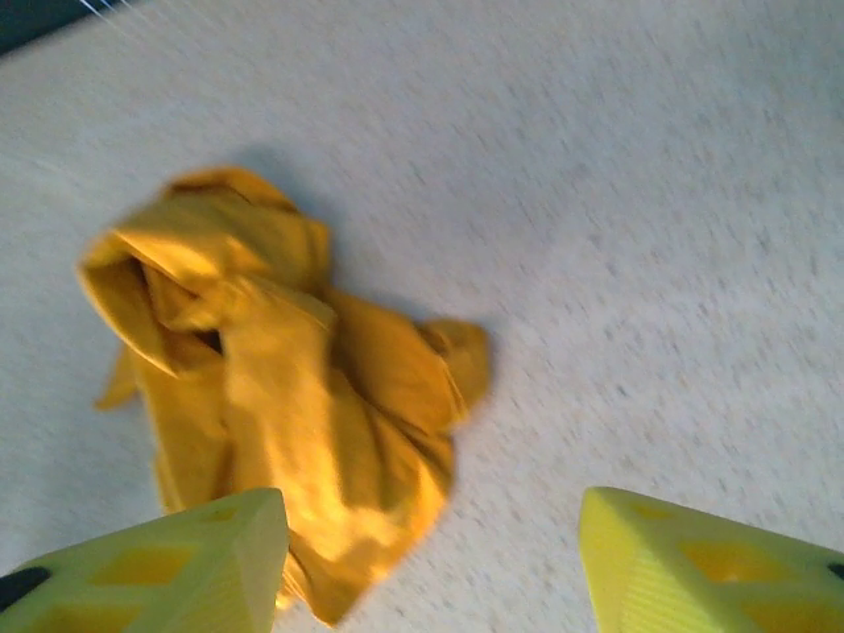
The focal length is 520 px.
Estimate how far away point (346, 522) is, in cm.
27.0
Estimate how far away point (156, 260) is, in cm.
27.8
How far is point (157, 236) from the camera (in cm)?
27.4
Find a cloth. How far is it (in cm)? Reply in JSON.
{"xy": [280, 381], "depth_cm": 26.6}
